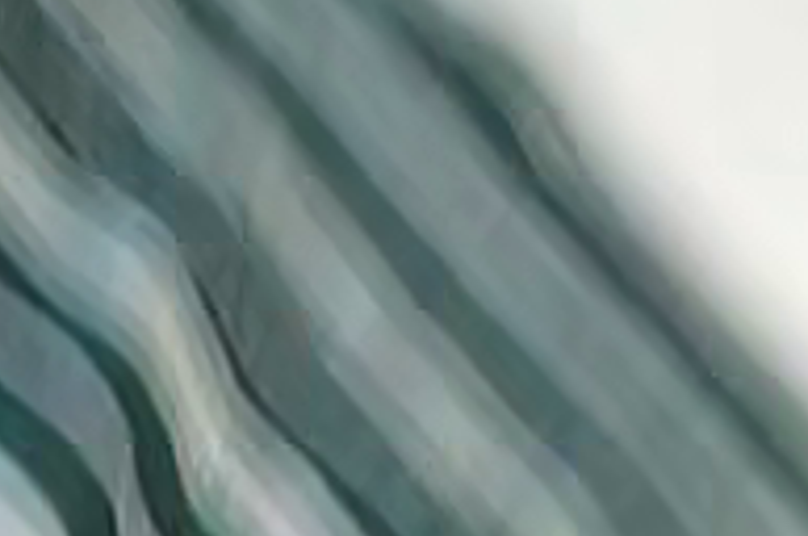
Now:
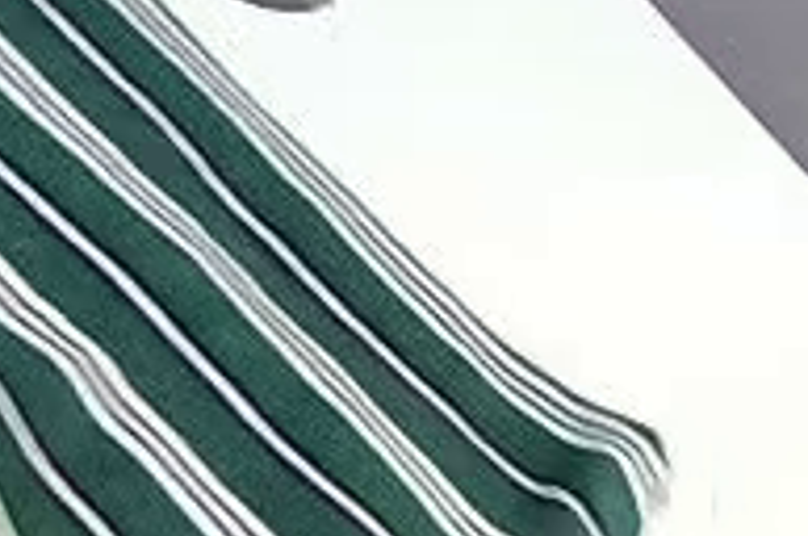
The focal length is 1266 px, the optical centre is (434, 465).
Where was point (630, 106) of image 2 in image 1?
out of view
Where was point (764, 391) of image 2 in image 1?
out of view
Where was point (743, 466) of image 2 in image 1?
out of view
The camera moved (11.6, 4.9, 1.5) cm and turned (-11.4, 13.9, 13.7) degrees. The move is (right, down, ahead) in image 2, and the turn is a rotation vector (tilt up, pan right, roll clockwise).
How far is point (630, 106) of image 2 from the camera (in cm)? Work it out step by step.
In image 1: out of view, so can't triangulate
Estimated depth ~ 33.2 cm
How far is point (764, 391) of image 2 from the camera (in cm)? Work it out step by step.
In image 1: out of view, so can't triangulate
Estimated depth ~ 29.3 cm
